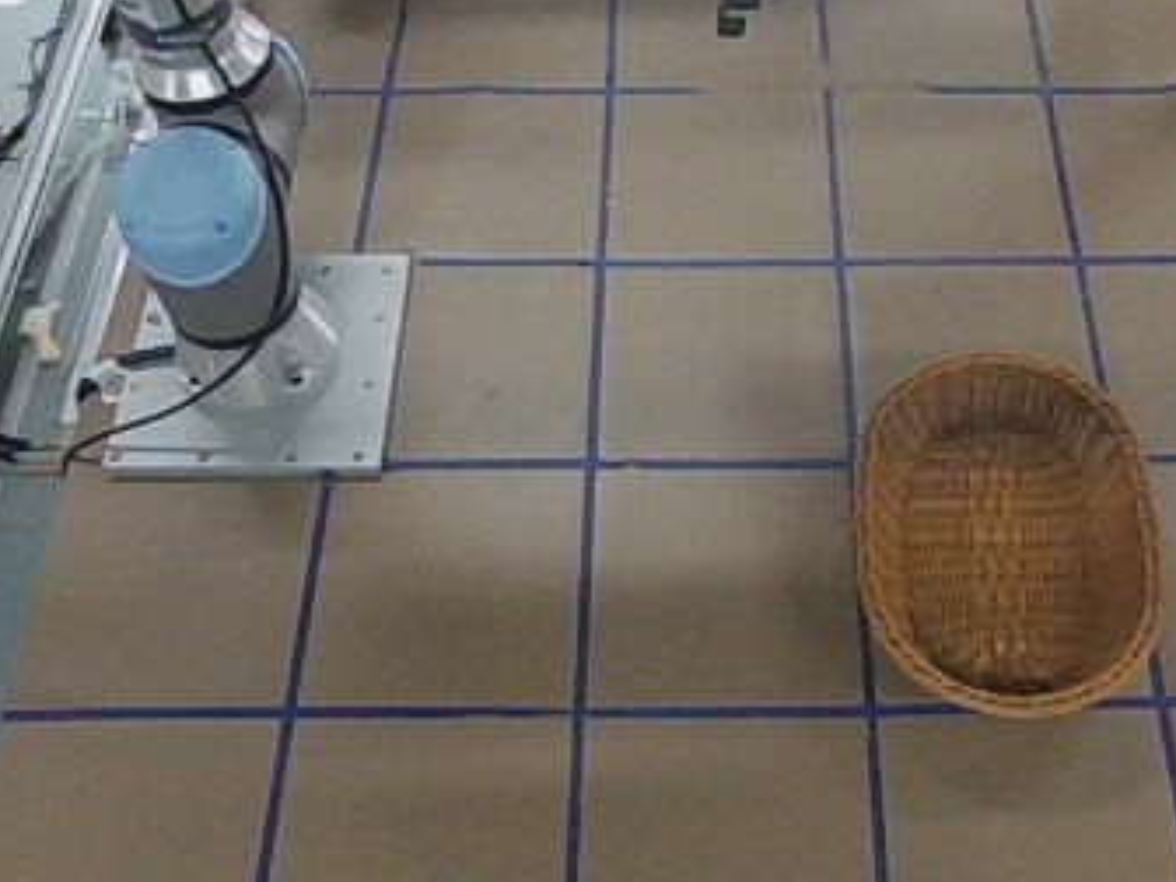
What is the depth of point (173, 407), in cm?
118.9
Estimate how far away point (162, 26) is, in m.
1.01
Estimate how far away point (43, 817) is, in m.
1.02
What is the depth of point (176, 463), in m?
1.18
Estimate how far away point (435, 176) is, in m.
1.35
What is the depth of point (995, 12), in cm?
147.8
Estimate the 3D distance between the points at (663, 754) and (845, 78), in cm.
81.1
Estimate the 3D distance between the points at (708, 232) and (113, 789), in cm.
75.6
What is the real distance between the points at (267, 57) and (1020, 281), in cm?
72.9
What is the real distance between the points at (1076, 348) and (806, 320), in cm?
26.2
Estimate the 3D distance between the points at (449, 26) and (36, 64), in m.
1.38
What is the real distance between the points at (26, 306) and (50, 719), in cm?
143.4
